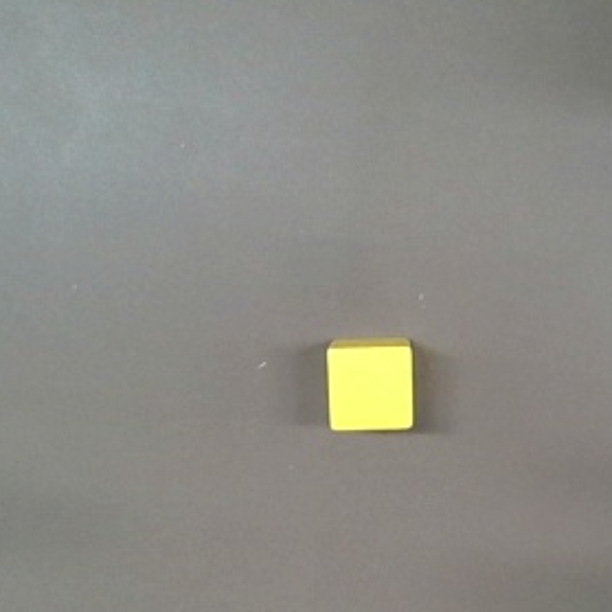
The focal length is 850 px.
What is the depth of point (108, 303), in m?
0.550
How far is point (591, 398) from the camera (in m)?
0.550
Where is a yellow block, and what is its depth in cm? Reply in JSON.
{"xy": [369, 369], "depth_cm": 50.1}
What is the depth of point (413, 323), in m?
0.545
